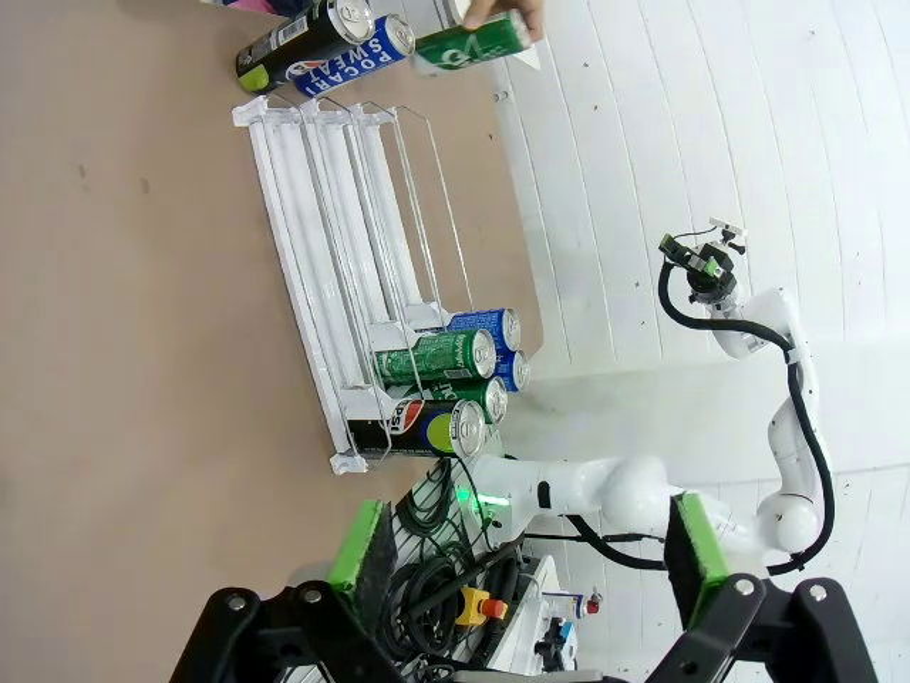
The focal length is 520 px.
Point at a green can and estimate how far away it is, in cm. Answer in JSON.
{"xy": [462, 355], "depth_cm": 50.8}
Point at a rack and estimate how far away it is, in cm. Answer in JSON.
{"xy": [339, 234], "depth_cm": 53.9}
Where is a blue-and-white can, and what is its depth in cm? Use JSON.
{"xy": [501, 320], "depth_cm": 57.5}
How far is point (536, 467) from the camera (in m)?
1.006
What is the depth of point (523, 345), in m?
1.008
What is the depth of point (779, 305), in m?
0.799
